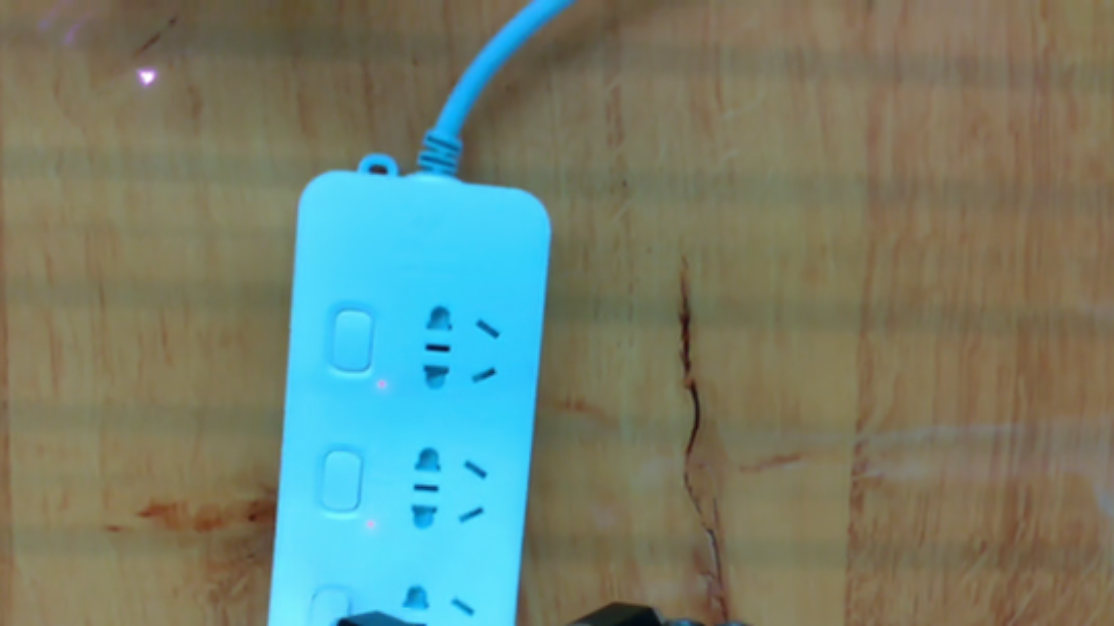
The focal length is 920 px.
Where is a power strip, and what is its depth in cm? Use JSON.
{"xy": [421, 245], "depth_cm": 27.0}
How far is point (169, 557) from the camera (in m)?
0.303
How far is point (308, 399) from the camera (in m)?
0.272
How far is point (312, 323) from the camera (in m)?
0.270
